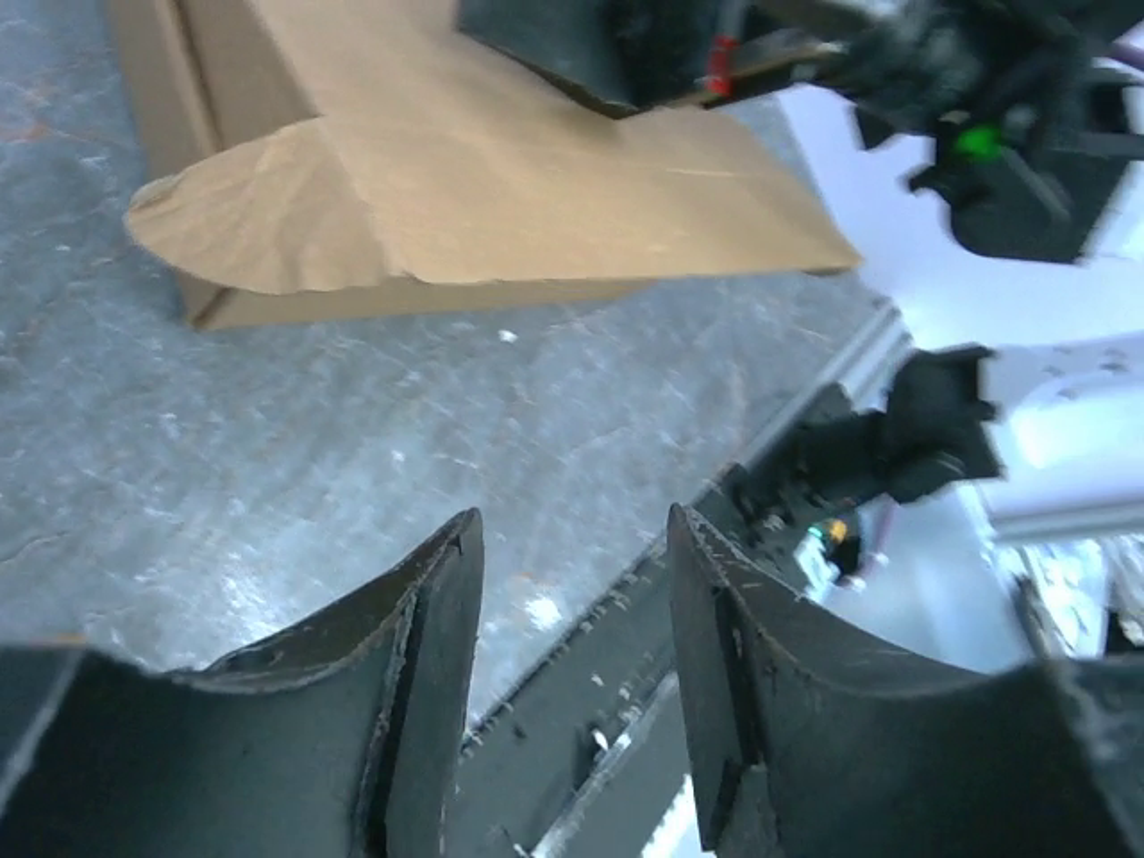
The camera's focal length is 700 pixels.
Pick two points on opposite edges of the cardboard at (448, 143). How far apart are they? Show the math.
Actual size: about 28.4 cm
Edge pixels: (152, 165), (735, 122)
Size in pixels = sqrt((735 - 152)^2 + (165 - 122)^2) = 585 px
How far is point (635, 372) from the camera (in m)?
0.45
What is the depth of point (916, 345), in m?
0.78
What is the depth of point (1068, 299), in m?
0.67
